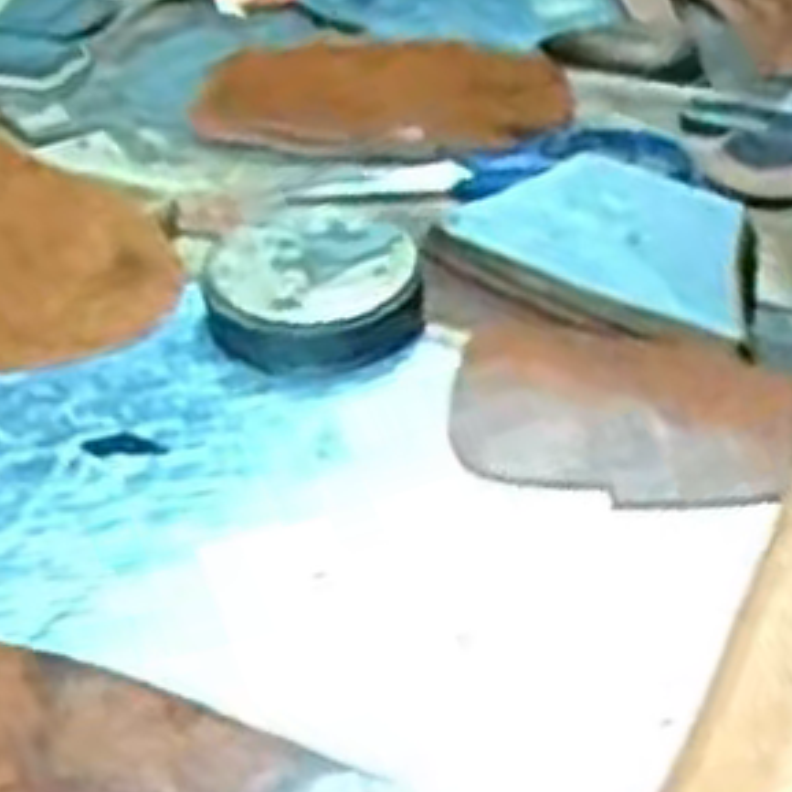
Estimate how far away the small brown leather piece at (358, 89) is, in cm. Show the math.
Edge pixels: (194, 99), (575, 99)
Real span ≈ 18.0 cm
Span in pixels = 575 − 194 = 381 px
Focal length ≈ 1860 px
Depth = focal length × real span / span in pixels = 1860 × 18.0 / 381 = 87.9 cm
